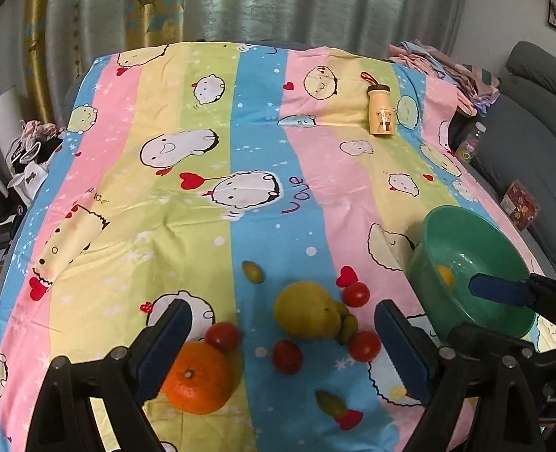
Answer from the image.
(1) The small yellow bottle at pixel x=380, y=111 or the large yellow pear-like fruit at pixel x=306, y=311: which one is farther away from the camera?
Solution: The small yellow bottle
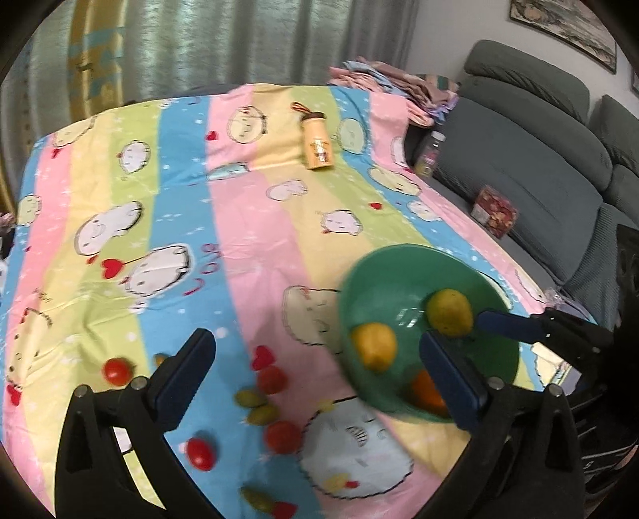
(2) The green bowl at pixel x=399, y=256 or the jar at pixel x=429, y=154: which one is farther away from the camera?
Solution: The jar
